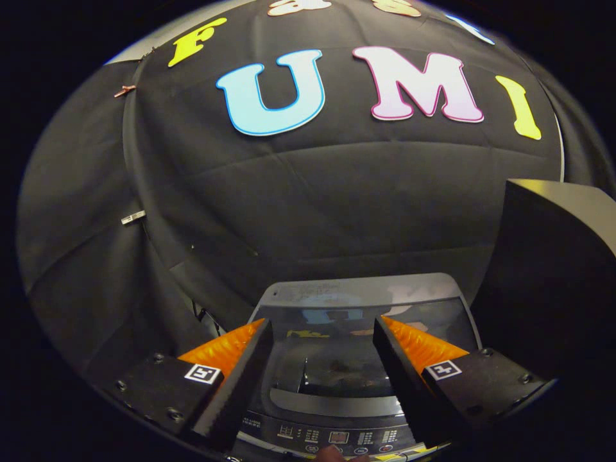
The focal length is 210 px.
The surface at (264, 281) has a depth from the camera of 78.9 cm.
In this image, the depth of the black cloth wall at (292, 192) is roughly 59.5 cm.
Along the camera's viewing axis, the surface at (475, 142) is 41.0 cm out.
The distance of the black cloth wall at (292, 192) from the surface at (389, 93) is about 43.0 cm.
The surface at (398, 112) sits 43.2 cm from the camera.
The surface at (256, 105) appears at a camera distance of 48.2 cm.
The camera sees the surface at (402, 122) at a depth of 44.4 cm.
